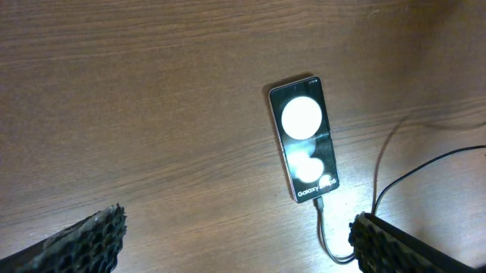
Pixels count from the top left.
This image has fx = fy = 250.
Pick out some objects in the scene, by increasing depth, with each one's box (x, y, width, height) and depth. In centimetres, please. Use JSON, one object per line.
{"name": "black smartphone", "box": [269, 77, 70, 126], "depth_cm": 31.8}
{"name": "black charging cable", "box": [314, 145, 172, 120], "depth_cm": 35.5}

